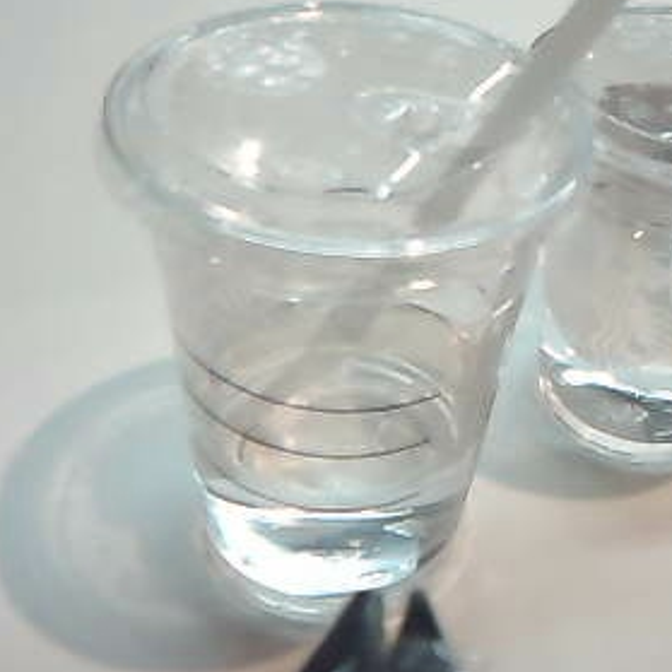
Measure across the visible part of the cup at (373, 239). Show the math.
Real size ~ 12.8 cm
Edges: (309, 5), (452, 528)
Size in pixels = sqrt((452 - 309)**2 + (528 - 5)**2) = 542 px
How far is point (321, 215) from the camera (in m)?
0.194
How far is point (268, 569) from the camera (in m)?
0.251
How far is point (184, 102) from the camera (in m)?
0.212
